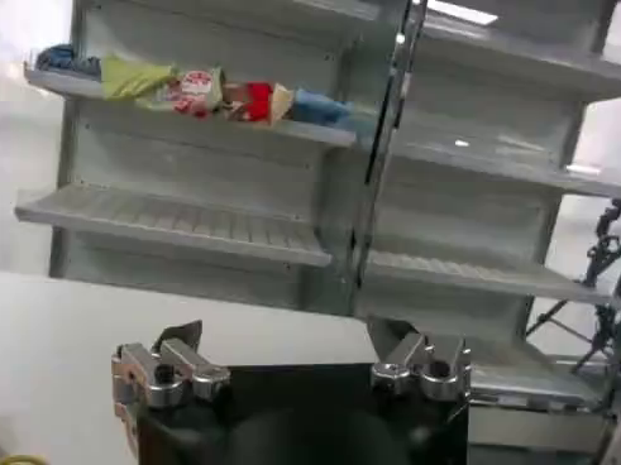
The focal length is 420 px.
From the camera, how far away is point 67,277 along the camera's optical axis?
4.869 ft

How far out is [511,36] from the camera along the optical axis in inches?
48.60

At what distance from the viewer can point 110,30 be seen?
136.8 cm

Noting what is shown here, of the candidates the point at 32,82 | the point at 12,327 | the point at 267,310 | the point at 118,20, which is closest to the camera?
the point at 12,327

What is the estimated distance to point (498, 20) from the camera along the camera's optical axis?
1222 millimetres

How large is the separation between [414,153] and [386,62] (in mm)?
244

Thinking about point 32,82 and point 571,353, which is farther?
point 571,353

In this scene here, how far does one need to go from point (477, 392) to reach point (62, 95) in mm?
1683

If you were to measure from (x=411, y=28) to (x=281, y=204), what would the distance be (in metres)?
0.75

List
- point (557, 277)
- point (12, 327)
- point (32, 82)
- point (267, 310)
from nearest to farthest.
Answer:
1. point (12, 327)
2. point (267, 310)
3. point (32, 82)
4. point (557, 277)

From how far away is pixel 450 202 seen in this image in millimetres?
1624

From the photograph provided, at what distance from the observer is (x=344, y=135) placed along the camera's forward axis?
1219 millimetres

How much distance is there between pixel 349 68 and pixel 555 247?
3.727 feet

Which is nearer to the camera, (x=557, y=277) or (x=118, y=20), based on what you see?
(x=118, y=20)

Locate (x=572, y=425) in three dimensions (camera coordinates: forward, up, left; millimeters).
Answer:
(1469, -655, -885)

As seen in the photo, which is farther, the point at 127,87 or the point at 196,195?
the point at 196,195

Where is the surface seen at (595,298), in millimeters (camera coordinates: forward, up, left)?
(1524, -232, -987)

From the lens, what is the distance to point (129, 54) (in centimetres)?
139.7

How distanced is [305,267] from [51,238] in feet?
3.05

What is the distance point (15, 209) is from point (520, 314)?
6.115 ft

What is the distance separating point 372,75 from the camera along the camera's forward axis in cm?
118.1

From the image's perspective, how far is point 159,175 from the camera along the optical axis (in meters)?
1.48

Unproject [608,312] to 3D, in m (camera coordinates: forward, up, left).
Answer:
(1.606, -0.295, -1.089)
